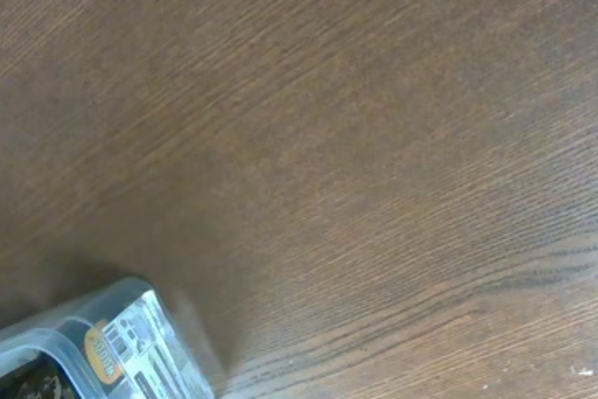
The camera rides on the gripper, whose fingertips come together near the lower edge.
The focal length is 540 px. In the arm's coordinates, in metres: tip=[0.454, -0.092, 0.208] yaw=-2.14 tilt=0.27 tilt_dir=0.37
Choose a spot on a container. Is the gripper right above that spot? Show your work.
Container: pixel (111, 337)
Going straight down, the gripper lands at: (404, 157)
Gap right in the image ≈ -0.151 m
Gap up in the image ≈ -0.096 m
Image right, in the arm's axes = (cos(yaw), sin(yaw)) = (cos(-2.14), sin(-2.14)) = (-0.539, -0.842)
Image up, in the arm's axes = (-sin(yaw), cos(yaw)) = (0.842, -0.539)
Move = gap right * image right + gap up * image up = -0.151 * (-0.539, -0.842) + (-0.096) * (0.842, -0.539) = (0.001, 0.179) m
Goal = tip + move = (0.454, -0.092) + (0.001, 0.179) = (0.455, 0.087) m
Length of the move = sqrt(0.001^2 + 0.179^2) = 0.179 m
Lined up (within 0.02 m)? 0.179 >= 0.02, so no
